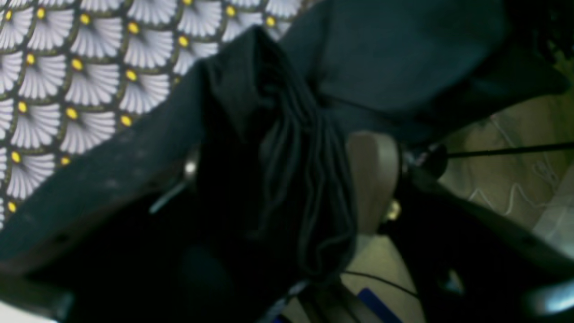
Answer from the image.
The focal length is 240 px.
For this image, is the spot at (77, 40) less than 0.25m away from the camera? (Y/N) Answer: Y.
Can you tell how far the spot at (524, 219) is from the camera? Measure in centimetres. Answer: 122.9
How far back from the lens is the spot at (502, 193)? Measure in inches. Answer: 47.4
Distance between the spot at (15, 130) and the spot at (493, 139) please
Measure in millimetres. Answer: 1526
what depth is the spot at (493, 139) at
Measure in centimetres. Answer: 116.2
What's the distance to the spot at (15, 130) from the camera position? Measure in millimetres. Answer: 132
